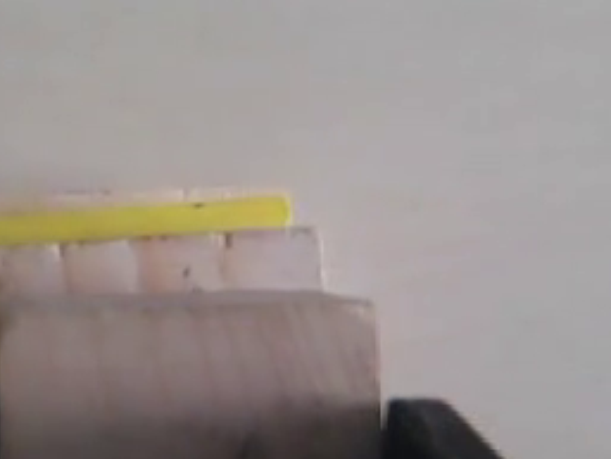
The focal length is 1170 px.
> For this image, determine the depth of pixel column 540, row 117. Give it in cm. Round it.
38
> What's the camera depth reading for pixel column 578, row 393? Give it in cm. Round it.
38
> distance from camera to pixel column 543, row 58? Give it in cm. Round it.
38
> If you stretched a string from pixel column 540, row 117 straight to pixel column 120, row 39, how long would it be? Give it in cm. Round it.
14
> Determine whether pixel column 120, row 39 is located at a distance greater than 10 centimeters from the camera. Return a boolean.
True
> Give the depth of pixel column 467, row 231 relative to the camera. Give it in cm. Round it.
37
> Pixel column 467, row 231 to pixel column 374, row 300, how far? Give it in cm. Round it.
4
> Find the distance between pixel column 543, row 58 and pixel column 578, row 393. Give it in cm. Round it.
11
